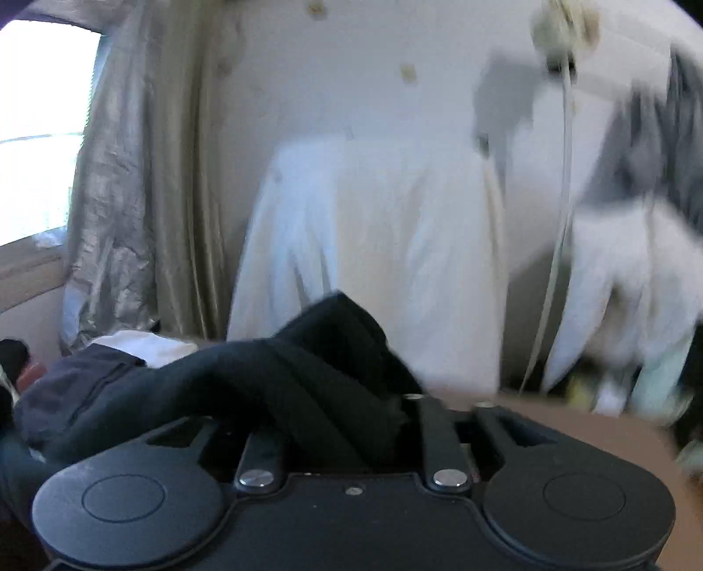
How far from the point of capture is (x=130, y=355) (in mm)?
626

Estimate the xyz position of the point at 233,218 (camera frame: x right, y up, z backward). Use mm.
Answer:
(-500, 398, -1338)

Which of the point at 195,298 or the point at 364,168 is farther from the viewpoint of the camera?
the point at 195,298

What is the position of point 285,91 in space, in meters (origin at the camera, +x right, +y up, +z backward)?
(-0.257, 0.897, -1.126)

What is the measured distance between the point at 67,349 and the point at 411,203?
3.735ft

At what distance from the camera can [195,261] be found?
4.176ft

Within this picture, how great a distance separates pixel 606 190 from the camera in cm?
81.1

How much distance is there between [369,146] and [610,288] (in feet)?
2.611

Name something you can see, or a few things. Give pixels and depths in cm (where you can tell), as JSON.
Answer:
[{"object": "bright window", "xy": [39, 132]}, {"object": "beige curtain", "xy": [175, 198], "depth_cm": 110.2}]

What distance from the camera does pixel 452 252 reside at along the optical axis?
83.5cm

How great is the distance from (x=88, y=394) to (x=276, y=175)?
818mm

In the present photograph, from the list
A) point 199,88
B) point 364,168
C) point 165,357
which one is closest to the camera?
point 165,357

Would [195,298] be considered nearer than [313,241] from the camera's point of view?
No

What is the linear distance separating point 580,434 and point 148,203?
149.1cm

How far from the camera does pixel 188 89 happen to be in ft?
3.395

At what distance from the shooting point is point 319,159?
89.0 centimetres

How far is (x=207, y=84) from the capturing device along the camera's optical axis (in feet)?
3.627

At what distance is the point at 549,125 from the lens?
884 mm
